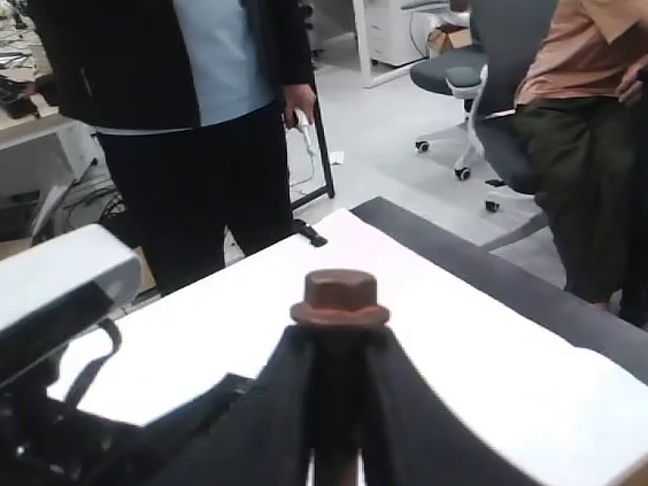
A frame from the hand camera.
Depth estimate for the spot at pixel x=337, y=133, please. 2.959 m
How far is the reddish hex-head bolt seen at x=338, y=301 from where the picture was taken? 0.112 m
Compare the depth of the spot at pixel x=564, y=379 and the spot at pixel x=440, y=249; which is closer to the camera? The spot at pixel x=564, y=379
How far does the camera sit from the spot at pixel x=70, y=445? 0.174 m
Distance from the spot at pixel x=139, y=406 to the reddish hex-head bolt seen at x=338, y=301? 0.561 m
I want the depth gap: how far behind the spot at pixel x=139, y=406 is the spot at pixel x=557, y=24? 0.853 m
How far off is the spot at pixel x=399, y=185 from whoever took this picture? 2.392 m
